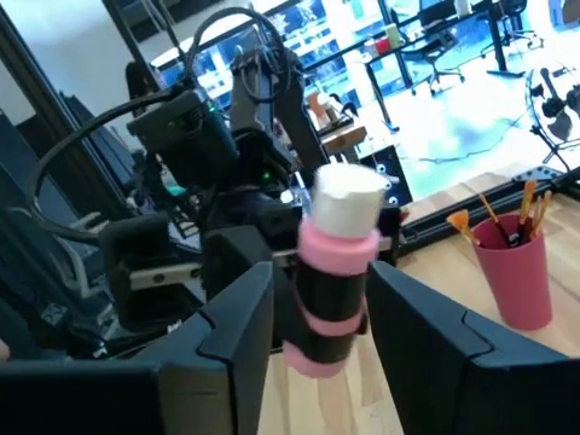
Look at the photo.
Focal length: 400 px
1. Jaw opening for the white cap near (349, 186) (centimetres)? Return JSON.
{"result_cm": 2.6}
